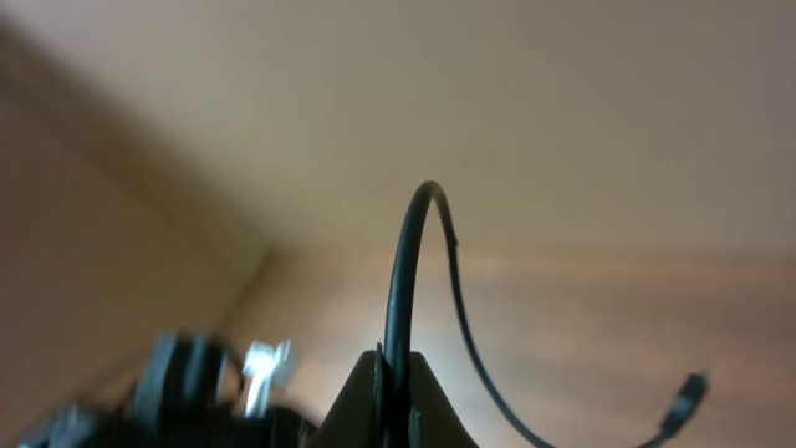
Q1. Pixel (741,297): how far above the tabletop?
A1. 0.0cm.

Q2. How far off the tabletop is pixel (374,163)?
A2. 22.7cm.

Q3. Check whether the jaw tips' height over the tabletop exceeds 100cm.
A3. No.

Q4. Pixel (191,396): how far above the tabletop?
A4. 31.5cm.

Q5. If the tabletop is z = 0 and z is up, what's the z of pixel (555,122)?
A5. 25.2cm.

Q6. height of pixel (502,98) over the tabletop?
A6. 30.0cm.

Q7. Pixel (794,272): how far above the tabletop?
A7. 0.0cm.

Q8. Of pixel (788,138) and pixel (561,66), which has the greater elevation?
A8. Pixel (561,66).

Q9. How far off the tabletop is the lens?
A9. 57.2cm.

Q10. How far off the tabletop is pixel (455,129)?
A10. 26.6cm.

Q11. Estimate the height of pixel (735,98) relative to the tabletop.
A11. 25.1cm.

